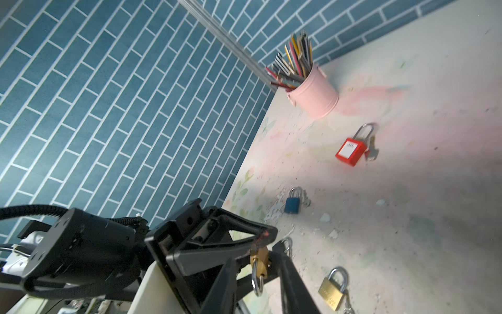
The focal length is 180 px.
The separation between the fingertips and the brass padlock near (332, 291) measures 258 millimetres.
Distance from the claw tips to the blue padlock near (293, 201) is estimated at 343 millimetres.
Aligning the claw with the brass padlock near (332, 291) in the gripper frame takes 123 millimetres right and 204 millimetres down.
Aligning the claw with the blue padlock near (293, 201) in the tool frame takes 96 millimetres right and 176 millimetres down.
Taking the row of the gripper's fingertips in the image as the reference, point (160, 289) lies below it.
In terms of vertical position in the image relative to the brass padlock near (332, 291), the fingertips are further up.
